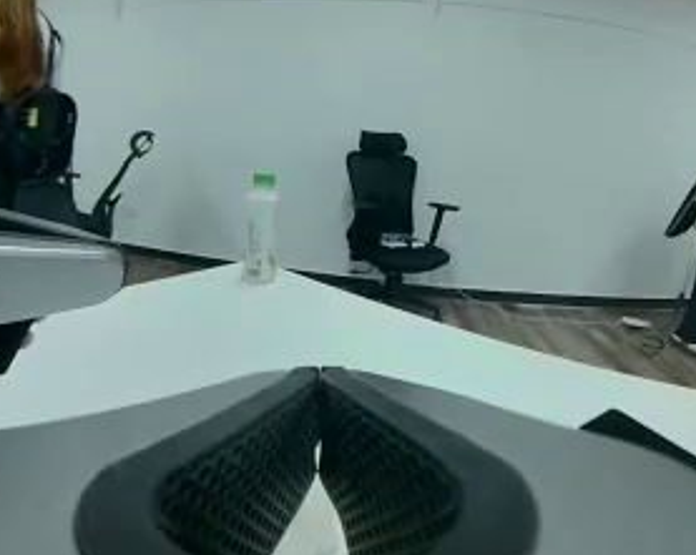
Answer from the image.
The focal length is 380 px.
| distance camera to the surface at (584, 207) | 256.2 centimeters |
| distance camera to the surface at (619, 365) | 202.7 centimeters |
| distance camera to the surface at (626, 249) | 265.3 centimeters |
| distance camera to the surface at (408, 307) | 258.7 centimeters |
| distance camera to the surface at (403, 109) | 240.3 centimeters |
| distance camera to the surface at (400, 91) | 236.3 centimeters |
